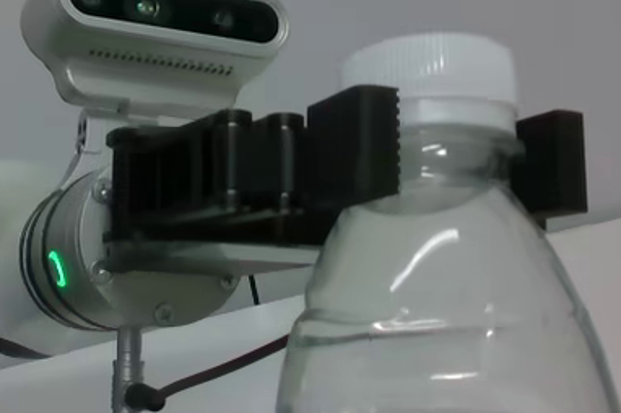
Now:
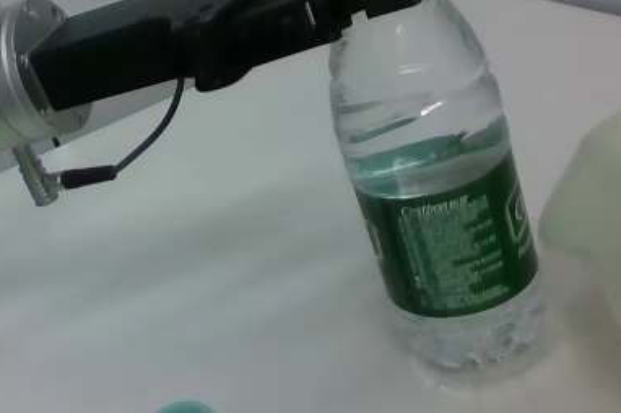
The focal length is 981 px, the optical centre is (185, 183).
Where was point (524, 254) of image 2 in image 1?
out of view
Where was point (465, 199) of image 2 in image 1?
out of view
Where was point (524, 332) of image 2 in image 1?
out of view
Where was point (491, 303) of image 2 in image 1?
out of view
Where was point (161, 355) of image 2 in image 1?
out of view
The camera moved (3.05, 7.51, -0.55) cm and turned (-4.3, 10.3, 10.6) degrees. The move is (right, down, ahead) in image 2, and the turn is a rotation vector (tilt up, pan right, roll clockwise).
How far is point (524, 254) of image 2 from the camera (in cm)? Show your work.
Match in image 1: out of view, so can't triangulate
Depth by eye ≈ 36.0 cm
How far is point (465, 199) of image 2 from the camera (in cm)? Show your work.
Match in image 1: out of view, so can't triangulate
Depth by eye ≈ 34.4 cm
